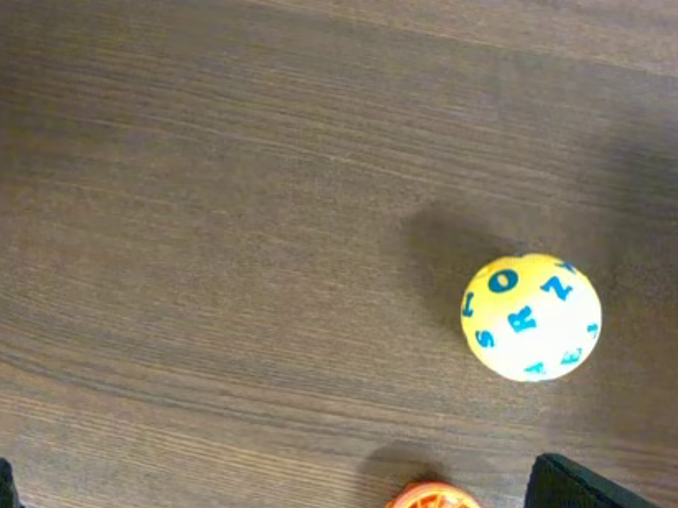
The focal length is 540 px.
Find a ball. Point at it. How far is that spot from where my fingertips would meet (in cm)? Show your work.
Where the fingertips would meet: at (272, 485), depth ≈ 9.5 cm
Ball: at (532, 318), depth ≈ 24.8 cm
Forward = object depth − fingertip depth = 24.8 − 9.5 = 15.3 cm
Right of the fingertips ≈ 11.9 cm
Down from the fingertips ≈ -2.4 cm
Total distance = √(forward² + right² + down²) = √(15.3² + 11.9² + (-2.4)²) = 19.5 cm
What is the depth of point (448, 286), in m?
0.32
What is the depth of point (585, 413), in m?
0.30
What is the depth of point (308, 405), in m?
0.30
